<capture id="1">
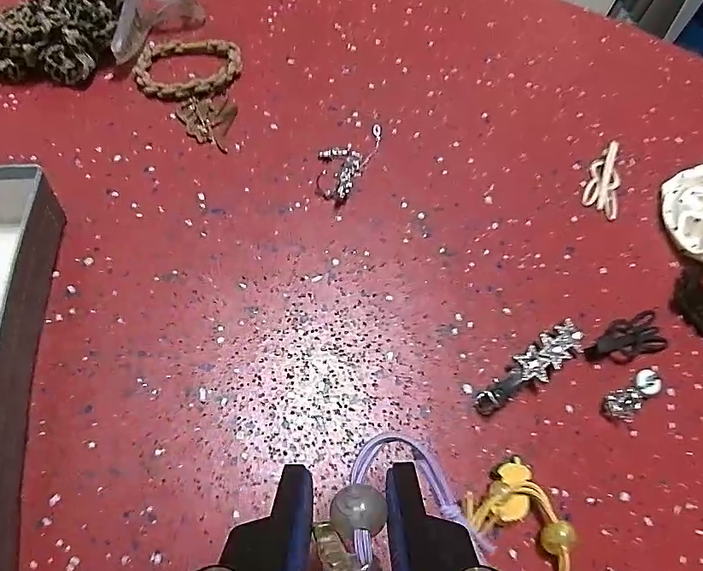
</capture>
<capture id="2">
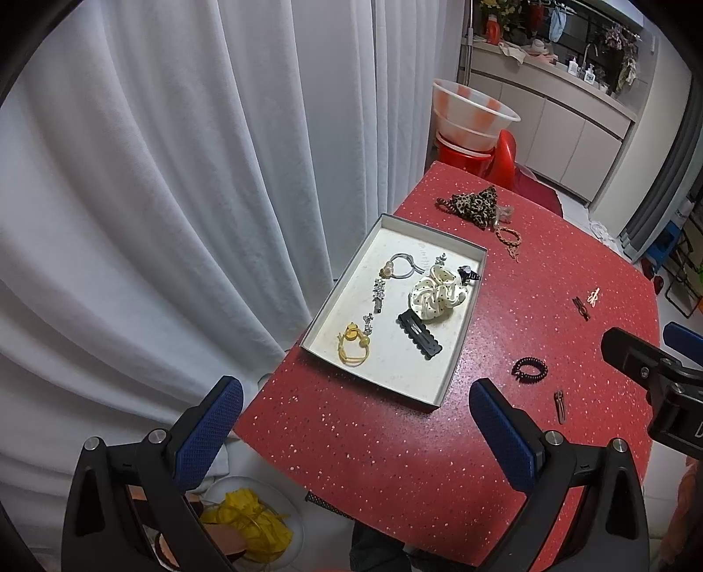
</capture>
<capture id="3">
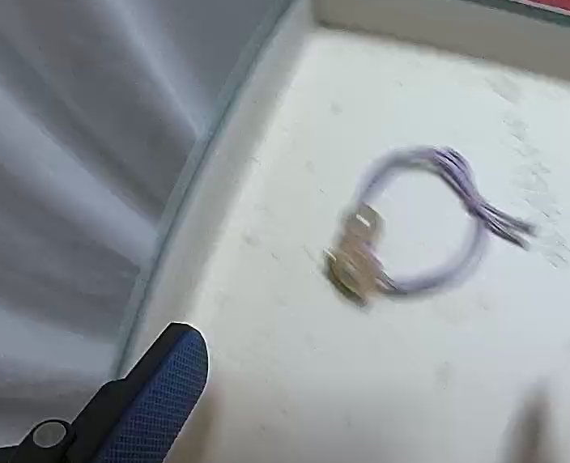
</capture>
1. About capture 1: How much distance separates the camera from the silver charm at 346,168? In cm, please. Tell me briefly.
The silver charm at 346,168 sits about 23.6 cm away.
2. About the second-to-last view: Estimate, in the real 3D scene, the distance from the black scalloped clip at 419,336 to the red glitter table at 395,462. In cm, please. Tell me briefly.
Around 18.2 cm, point to point.
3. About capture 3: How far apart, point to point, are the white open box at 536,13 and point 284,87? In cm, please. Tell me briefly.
approx 10.4 cm
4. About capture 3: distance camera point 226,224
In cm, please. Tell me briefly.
Estimated at 18.5 cm.
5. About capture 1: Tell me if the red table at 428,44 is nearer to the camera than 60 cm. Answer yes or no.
Yes.
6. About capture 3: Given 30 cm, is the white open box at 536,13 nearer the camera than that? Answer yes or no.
Yes.
